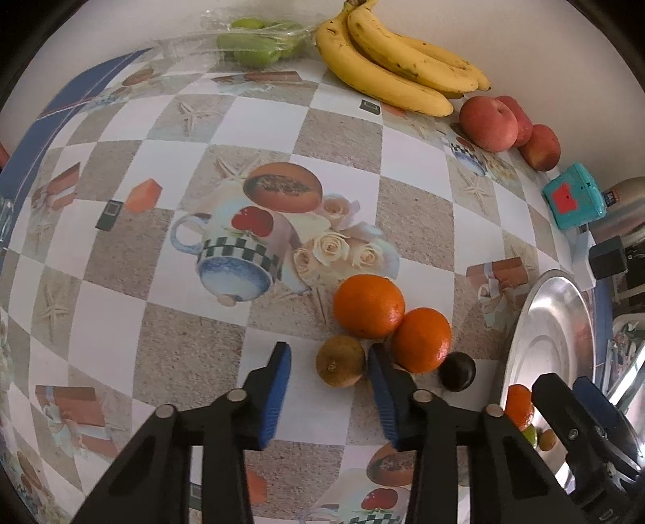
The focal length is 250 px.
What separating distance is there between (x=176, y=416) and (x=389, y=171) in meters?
0.194

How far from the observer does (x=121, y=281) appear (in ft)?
0.383

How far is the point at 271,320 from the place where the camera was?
0.435 feet

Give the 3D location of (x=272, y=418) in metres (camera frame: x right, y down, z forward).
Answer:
(-0.020, 0.048, 0.078)

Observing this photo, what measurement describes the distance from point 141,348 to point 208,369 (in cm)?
4.6

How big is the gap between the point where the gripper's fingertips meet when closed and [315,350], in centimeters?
0.7

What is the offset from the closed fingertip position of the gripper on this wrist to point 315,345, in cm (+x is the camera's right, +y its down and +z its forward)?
(-0.6, -0.1, 0.4)

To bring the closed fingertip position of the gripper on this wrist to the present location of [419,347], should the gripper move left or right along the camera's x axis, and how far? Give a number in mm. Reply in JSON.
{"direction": "right", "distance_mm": 46}

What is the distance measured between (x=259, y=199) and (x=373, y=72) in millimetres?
174

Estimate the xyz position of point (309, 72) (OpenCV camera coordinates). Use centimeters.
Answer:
(-1.9, -22.8, 19.6)

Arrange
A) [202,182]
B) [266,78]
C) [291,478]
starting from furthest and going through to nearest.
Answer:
1. [266,78]
2. [202,182]
3. [291,478]

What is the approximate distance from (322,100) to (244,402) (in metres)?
0.232

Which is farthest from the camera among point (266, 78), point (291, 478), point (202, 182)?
point (266, 78)

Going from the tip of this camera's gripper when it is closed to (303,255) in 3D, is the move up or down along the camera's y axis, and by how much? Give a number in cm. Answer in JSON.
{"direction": "up", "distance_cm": 5.1}

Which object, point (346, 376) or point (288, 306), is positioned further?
point (288, 306)

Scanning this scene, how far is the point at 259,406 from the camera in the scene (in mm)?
74

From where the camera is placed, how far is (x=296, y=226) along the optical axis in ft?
0.484

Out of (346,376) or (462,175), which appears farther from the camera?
(462,175)

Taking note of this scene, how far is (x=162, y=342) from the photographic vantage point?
116 millimetres

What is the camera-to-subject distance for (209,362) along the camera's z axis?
120 millimetres

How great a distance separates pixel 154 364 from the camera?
11.1 centimetres

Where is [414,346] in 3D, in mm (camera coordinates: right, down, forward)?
(44, 31, 116)

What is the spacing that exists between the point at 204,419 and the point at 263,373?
30 mm

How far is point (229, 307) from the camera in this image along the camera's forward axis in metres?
0.129

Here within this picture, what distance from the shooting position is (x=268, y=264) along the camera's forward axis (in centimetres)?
13.9

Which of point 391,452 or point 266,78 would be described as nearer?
point 391,452

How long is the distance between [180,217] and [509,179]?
33.1 cm
